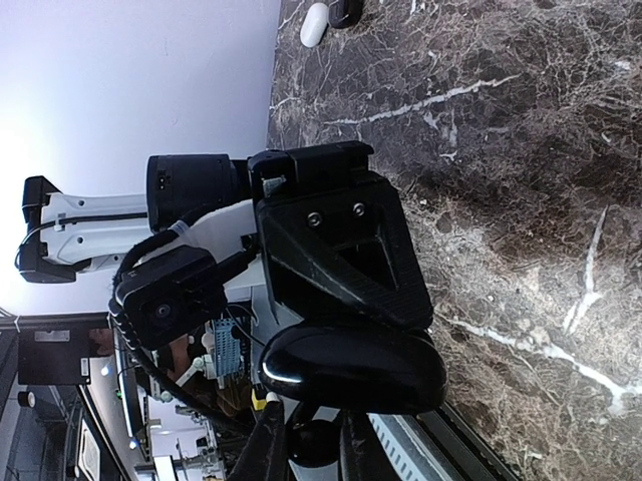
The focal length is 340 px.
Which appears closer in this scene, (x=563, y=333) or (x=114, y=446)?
(x=563, y=333)

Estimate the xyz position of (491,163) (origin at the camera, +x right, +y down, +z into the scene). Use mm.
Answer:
(117, -51, 200)

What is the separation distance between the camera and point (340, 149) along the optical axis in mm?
163

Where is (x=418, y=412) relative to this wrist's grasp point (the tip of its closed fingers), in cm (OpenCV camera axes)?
(2.6, -1.0, -1.8)

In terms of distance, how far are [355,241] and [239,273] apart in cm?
6.2

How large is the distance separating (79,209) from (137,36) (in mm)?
470

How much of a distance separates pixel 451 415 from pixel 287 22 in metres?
0.627

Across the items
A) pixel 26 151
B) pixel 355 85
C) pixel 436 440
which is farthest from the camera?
pixel 26 151

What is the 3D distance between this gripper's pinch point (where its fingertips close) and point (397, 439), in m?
0.265

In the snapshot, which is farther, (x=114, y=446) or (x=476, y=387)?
(x=114, y=446)

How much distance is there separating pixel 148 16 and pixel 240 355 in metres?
0.928

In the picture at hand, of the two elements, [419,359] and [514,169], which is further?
[514,169]

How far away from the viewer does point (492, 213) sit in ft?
0.665

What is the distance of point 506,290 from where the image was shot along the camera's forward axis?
0.637 feet

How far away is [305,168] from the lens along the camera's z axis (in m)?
0.157

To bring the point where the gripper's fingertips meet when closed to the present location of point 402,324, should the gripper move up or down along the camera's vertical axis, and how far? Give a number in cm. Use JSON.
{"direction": "up", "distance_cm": 2.5}

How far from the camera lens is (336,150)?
0.162 m

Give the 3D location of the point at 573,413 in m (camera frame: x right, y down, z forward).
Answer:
(0.151, 0.099, 0.141)

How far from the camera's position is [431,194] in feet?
0.839

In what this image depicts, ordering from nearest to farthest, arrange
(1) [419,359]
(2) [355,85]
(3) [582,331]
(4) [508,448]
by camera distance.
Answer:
1. (1) [419,359]
2. (3) [582,331]
3. (4) [508,448]
4. (2) [355,85]

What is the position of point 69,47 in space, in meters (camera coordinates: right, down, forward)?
(-0.472, -0.378, 0.481)

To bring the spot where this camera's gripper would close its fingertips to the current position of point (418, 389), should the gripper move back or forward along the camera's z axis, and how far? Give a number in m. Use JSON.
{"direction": "back", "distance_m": 0.017}

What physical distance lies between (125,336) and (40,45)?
0.698 meters

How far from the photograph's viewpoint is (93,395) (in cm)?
384.4

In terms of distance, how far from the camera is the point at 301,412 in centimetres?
8.4

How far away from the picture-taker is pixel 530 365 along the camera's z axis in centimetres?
17.4

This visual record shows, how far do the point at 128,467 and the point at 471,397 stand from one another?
5.992 m
